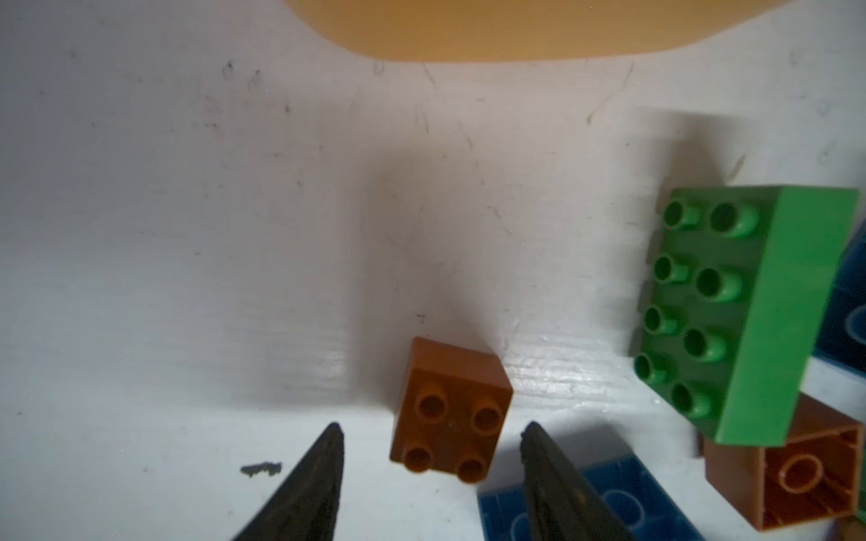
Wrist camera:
Query: From the camera's view, which side of the gripper, right or left, is the same side the green eight-stud brick at pixel 759,323 is on?
Result: right
Query: Which way, right or left, would the green eight-stud brick at pixel 759,323 travel in the picture if someone kicked it straight away from the brown four-stud brick at pixel 452,411?
Result: right
